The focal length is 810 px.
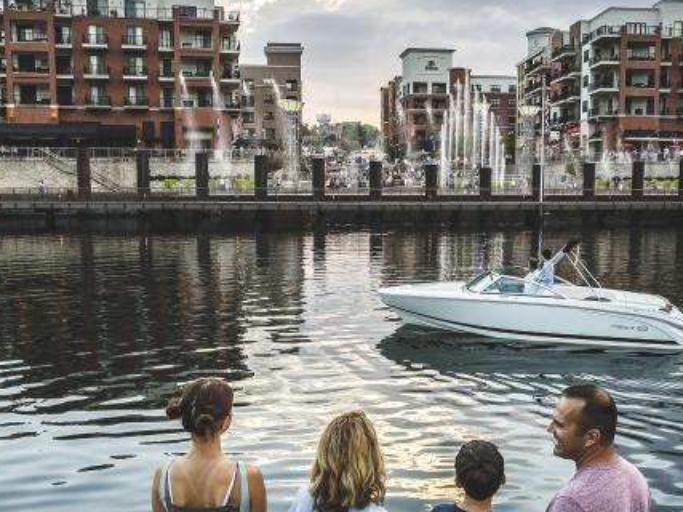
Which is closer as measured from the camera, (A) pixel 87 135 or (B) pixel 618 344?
(B) pixel 618 344

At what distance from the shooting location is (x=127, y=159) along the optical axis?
7103 centimetres

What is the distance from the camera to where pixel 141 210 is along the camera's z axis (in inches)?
2342

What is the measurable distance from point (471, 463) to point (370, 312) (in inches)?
844

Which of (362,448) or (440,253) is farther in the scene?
(440,253)

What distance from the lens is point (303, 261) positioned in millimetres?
39827

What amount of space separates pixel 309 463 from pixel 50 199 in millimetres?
55216

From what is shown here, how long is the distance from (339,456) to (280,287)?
27313 millimetres

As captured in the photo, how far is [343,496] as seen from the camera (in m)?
3.83

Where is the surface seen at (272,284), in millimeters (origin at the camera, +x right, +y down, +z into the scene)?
(-2700, 1149, 31939)

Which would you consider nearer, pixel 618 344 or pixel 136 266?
pixel 618 344

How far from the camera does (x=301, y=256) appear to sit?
42045 mm

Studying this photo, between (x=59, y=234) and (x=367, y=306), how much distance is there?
113 feet

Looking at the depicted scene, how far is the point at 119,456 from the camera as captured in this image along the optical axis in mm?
12252

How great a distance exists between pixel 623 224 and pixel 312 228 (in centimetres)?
2401

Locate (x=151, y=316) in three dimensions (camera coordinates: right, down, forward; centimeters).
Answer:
(-575, 185, 2451)

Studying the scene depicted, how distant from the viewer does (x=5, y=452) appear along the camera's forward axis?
12.5 metres

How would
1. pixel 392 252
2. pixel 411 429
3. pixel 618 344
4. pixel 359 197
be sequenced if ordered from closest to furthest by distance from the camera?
pixel 411 429 < pixel 618 344 < pixel 392 252 < pixel 359 197

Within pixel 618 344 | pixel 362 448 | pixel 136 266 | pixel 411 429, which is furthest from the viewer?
pixel 136 266

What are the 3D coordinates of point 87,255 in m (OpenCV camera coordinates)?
(-12.96, 0.03, 41.69)

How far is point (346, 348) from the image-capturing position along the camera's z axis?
20232mm

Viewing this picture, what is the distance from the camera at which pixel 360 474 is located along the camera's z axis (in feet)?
12.5

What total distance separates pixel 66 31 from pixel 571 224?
52.9 m
